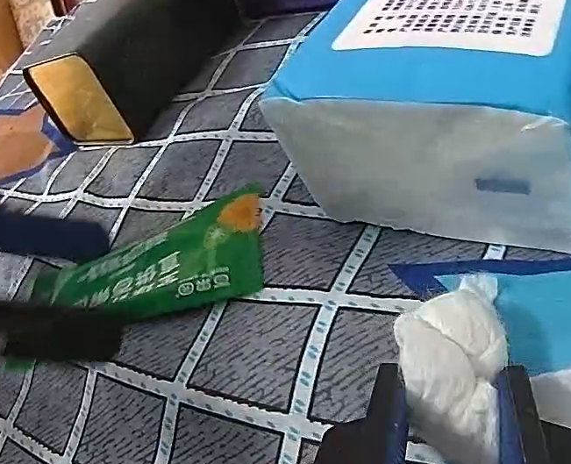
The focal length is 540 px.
Query: Estimate the real-world distance between the spot at (514, 152) and the spot at (101, 209).
Result: 201 millimeters.
Query: What's the range from the camera to the spot at (514, 152)?
Result: 121 millimeters.
Query: how far is it the spot at (28, 371) to the spot at (20, 222)
Result: 61 millimeters.
Query: How long would a straight line from the spot at (91, 386) to the spot at (450, 458) be?
Result: 132 millimeters.
Query: What's the camera depth reading for the spot at (91, 386)?
Result: 186 millimeters.
Query: Which one is closer up, the spot at (381, 390) or the spot at (28, 371)?
Result: The spot at (381, 390).
